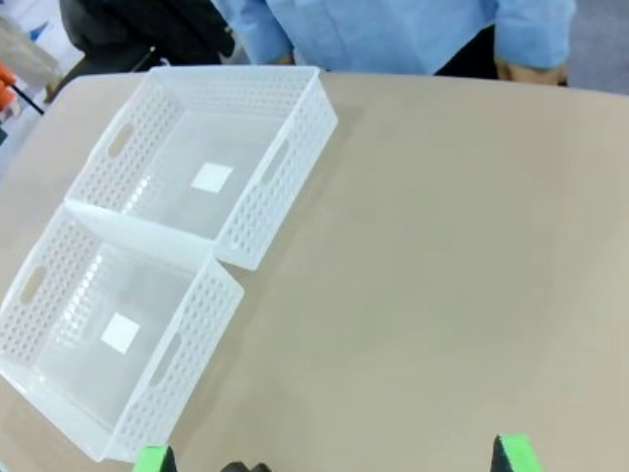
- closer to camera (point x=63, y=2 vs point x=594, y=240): Point x=594, y=240.
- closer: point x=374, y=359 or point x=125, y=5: Point x=374, y=359.
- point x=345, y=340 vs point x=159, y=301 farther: Point x=159, y=301.
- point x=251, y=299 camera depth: 0.559 metres.
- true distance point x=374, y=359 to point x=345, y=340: 0.034 metres.
